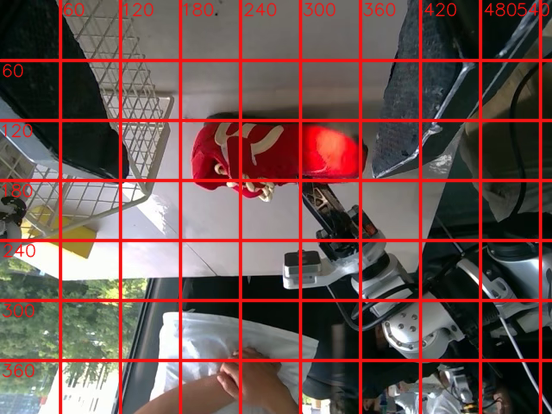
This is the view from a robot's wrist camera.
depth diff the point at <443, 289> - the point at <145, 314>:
-97.4 cm.
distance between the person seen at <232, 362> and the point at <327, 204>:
44.3 cm.
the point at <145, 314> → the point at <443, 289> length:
122.5 cm.
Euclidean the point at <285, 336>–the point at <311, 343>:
6.6 cm.
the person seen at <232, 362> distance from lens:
63.2 cm.
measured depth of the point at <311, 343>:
75.1 cm.
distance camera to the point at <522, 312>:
31.4 cm.
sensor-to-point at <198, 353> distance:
71.6 cm.
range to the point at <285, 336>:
73.2 cm.
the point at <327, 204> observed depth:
33.1 cm.
